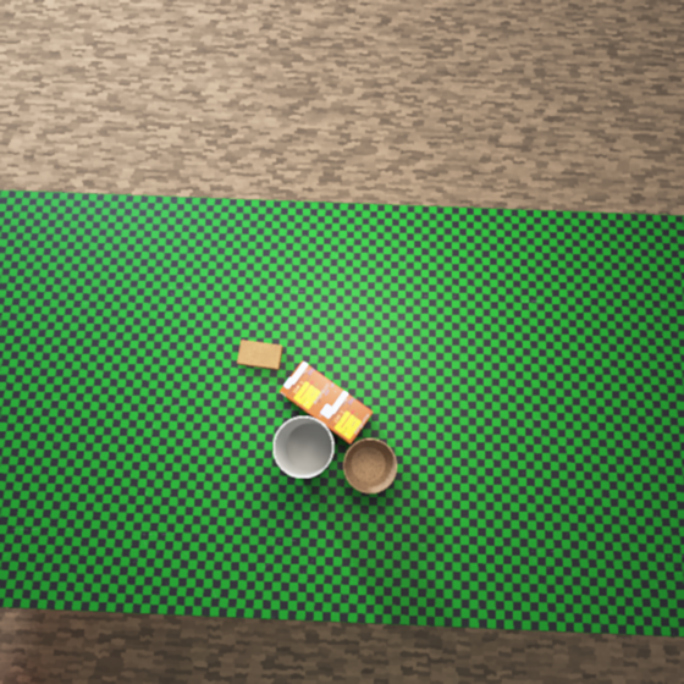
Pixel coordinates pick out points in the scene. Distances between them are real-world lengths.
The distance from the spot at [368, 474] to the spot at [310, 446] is 120 mm.
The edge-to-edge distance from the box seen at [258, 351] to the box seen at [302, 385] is 38 mm.
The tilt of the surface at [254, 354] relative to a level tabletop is 0 deg.
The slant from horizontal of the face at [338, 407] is 0 deg.
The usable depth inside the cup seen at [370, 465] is 68 mm.
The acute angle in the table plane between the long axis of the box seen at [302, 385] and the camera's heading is 54 deg.
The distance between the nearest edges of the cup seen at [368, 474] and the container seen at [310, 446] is 21 mm.
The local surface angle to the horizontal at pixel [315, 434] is 1 deg.
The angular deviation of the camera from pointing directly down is 11 deg.
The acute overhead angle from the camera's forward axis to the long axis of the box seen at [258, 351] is 82 deg.
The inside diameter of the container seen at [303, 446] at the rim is 93 mm.
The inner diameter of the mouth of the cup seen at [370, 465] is 90 mm.
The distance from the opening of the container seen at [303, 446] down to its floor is 163 mm.
